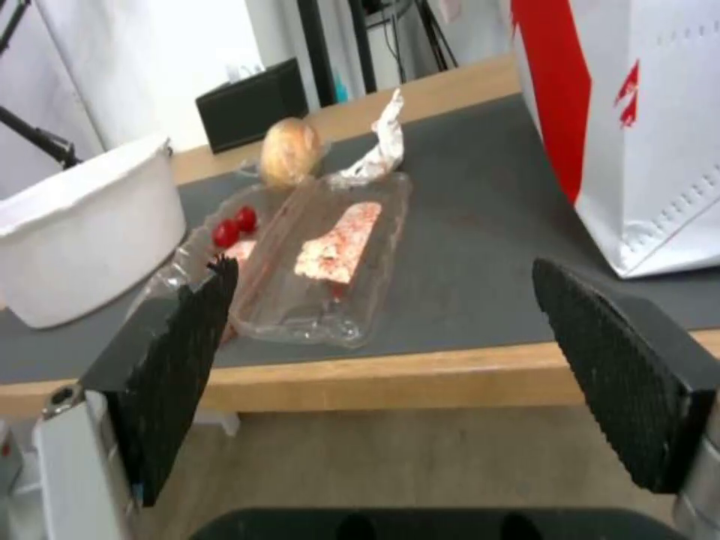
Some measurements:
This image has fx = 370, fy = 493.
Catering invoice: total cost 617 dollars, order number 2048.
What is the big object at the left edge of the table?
A white plastic tub
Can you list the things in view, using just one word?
Assortment
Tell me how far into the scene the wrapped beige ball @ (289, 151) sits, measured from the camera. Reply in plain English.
Looking through the camera, the wrapped beige ball @ (289, 151) is about 18.6 inches away.
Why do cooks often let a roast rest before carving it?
Resting helps the meat hold on to its juices when it is cut.
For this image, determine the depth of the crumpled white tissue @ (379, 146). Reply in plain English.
From the viewpoint of this photo, the crumpled white tissue @ (379, 146) is 18.8 inches away.
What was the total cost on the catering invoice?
The total cost was 617 dollars.
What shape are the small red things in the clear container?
They are small and round, like little balls.
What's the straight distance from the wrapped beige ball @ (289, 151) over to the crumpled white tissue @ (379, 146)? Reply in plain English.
The actual distance between the wrapped beige ball @ (289, 151) and the crumpled white tissue @ (379, 146) is close to 4.6 inches.
